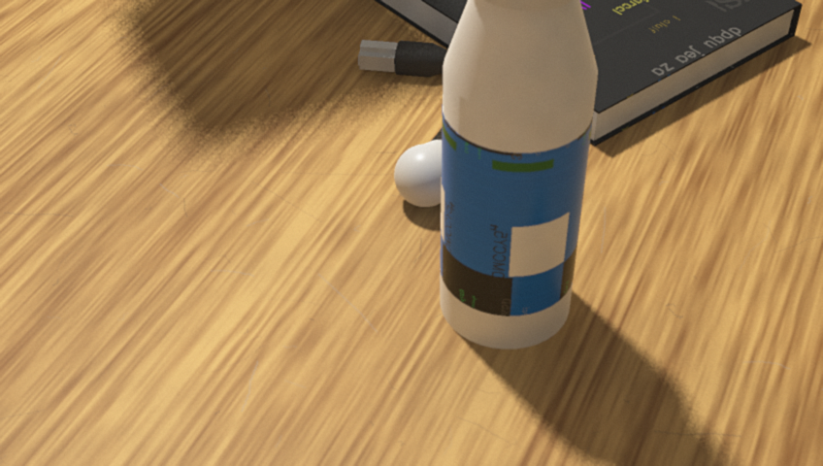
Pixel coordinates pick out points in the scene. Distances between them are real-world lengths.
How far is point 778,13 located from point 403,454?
262 millimetres

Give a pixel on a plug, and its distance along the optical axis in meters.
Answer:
(403, 57), 0.468 meters

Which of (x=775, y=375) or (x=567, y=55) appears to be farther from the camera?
(x=775, y=375)

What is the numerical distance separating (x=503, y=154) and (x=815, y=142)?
0.183m

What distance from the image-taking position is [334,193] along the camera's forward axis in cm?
42.1

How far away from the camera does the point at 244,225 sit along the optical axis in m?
0.409

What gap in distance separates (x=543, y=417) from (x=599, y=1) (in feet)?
0.696

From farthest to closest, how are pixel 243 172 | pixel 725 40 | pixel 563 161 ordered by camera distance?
pixel 725 40
pixel 243 172
pixel 563 161

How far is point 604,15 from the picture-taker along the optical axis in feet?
1.573

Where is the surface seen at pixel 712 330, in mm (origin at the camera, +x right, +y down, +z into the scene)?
(96, 31, 370)

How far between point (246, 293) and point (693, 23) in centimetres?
21.9

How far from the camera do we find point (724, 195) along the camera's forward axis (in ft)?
1.375

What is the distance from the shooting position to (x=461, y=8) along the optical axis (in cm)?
48.4

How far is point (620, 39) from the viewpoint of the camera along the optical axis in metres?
0.466

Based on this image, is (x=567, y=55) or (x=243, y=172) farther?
(x=243, y=172)

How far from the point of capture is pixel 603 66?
0.452 metres

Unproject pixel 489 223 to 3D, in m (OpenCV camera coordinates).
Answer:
(0.022, -0.003, 0.331)

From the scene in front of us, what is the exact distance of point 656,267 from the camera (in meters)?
0.392
